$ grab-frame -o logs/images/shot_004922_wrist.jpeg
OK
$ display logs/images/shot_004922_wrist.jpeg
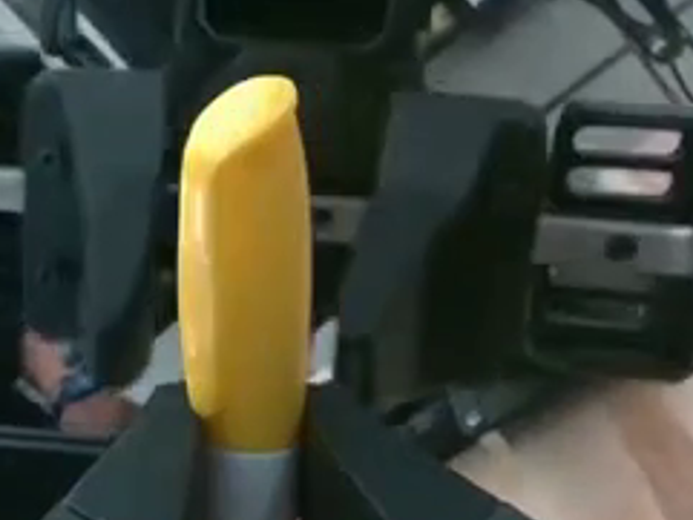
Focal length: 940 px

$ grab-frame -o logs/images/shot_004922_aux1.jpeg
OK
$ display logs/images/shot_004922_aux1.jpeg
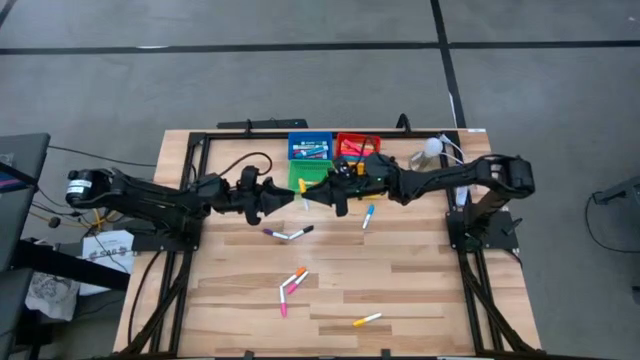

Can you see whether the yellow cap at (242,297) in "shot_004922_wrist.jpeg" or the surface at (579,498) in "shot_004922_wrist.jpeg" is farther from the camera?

surface at (579,498) in "shot_004922_wrist.jpeg"

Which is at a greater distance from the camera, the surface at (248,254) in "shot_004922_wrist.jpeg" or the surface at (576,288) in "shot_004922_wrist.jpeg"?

surface at (576,288) in "shot_004922_wrist.jpeg"

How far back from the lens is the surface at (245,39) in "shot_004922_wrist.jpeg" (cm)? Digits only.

21.3

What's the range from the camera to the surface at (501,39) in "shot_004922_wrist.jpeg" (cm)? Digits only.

339.8

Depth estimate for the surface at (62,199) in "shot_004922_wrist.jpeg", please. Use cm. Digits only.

18.3

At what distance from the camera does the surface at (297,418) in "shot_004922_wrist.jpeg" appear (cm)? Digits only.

9.9

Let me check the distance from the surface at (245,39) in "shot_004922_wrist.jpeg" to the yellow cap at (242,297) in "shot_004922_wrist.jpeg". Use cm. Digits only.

13.3

